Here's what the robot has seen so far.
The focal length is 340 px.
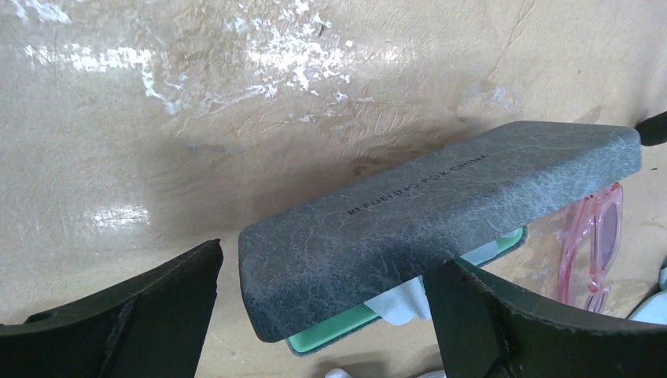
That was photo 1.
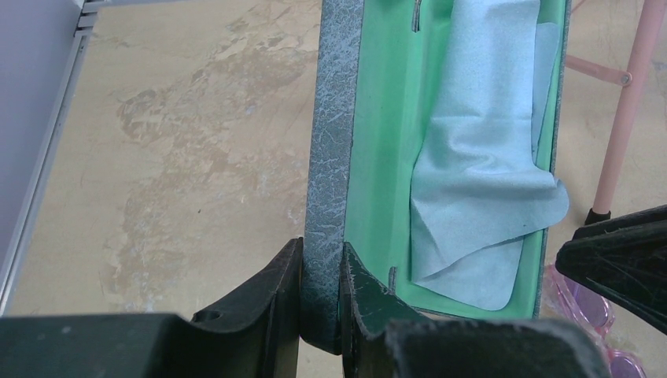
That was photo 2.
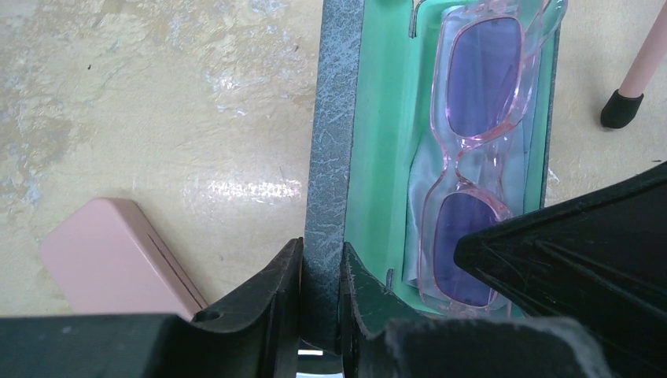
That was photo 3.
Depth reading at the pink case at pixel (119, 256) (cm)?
24.2 cm
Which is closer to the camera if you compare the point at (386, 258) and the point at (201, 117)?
The point at (386, 258)
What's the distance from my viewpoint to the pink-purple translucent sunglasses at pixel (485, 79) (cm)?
15.3 cm
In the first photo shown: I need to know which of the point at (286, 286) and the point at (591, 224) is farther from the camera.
The point at (591, 224)
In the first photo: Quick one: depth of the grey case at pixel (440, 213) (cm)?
11.2 cm
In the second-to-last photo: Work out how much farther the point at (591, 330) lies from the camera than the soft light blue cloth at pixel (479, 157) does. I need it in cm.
16.3 cm
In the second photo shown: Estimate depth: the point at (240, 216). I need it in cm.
37.8 cm
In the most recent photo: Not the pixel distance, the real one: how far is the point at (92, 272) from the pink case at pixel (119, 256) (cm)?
2.3 cm
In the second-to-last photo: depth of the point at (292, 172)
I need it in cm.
39.5 cm
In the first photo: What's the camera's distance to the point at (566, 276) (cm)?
27.1 cm
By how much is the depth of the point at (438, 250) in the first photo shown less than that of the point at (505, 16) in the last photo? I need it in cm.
4.1 cm
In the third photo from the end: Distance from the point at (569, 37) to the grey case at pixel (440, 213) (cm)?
16.9 cm
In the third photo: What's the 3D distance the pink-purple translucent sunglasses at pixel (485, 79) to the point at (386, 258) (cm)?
9.5 cm
